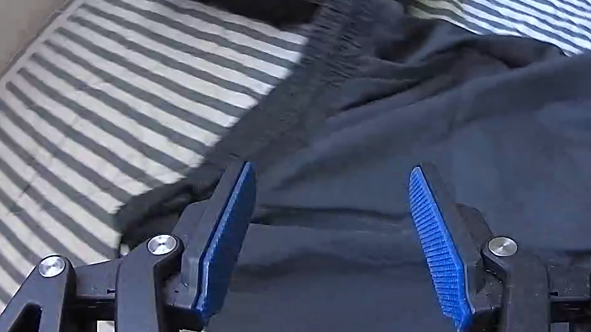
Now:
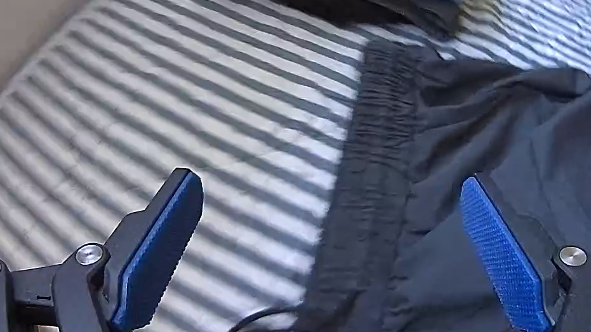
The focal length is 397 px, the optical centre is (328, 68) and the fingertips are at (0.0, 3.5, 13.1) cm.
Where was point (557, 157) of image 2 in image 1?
[521, 143]
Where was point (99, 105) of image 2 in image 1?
[53, 123]
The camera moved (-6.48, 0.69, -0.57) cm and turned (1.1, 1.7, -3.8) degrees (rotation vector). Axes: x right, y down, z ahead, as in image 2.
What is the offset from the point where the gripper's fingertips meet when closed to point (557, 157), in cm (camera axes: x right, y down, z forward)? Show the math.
In image 1: (521, 143)
Lens distortion: too large to triangulate
Estimated depth ≈ 29.3 cm
Right of the camera ≈ 19.6 cm
Down from the camera ≈ 7.6 cm
From the fingertips = (right, down, depth) − fingertips = (19.6, 7.6, 29.3) − (0.0, 3.5, 13.1) = (19.6, 4.1, 16.2) cm
Between the fingers? no
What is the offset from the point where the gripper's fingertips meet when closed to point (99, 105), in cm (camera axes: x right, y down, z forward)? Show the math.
In image 1: (53, 123)
Lens distortion: too large to triangulate
Estimated depth ≈ 27.4 cm
Right of the camera ≈ -18.1 cm
Down from the camera ≈ 2.9 cm
From the fingertips = (right, down, depth) − fingertips = (-18.1, 2.9, 27.4) − (0.0, 3.5, 13.1) = (-18.1, -0.6, 14.3) cm
Between the fingers? no
